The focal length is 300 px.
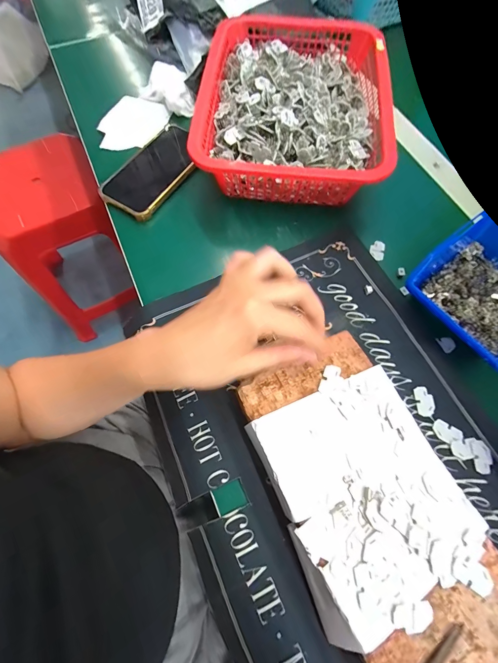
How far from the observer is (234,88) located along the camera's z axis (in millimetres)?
371

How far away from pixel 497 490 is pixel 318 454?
0.550 ft

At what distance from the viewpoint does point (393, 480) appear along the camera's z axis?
21.2 cm

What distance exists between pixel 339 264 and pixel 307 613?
31.3 centimetres

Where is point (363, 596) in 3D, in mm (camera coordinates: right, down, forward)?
(72, 166, 186)

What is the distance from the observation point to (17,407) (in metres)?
0.274

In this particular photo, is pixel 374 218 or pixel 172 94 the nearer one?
pixel 374 218

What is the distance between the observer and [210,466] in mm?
259

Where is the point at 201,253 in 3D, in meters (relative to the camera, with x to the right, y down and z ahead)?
(-0.058, -0.095, 0.365)

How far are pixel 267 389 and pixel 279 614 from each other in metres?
0.165

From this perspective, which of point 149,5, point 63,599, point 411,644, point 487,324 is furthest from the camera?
point 149,5

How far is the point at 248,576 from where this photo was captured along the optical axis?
23.1 centimetres

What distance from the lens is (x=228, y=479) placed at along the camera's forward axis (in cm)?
25.5

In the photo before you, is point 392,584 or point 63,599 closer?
point 392,584

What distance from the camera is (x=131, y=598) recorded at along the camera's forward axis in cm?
26.0

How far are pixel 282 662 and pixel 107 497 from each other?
0.189 m

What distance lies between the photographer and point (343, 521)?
20.2cm

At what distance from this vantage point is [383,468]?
215mm

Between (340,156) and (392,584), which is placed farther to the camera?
(340,156)

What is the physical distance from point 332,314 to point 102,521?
0.295m

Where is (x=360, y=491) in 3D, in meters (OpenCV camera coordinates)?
(0.078, 0.111, 0.208)

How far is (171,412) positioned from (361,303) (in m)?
0.224

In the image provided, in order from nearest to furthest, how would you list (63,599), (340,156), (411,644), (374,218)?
(411,644), (63,599), (340,156), (374,218)
